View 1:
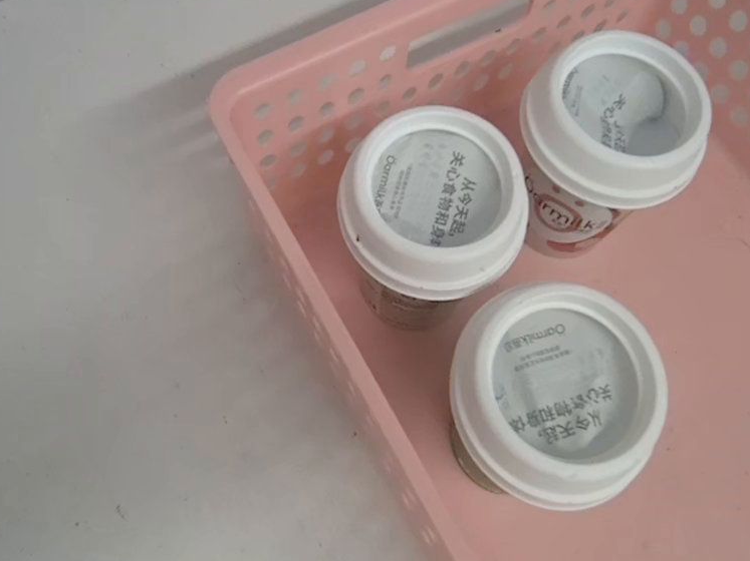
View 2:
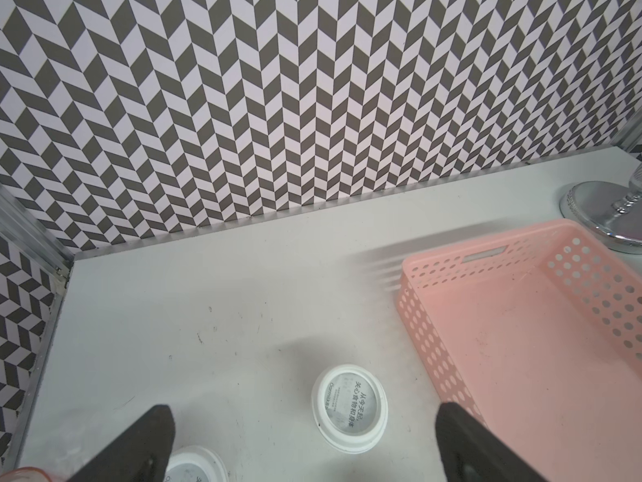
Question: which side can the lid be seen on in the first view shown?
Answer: right

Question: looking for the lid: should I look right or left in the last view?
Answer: left

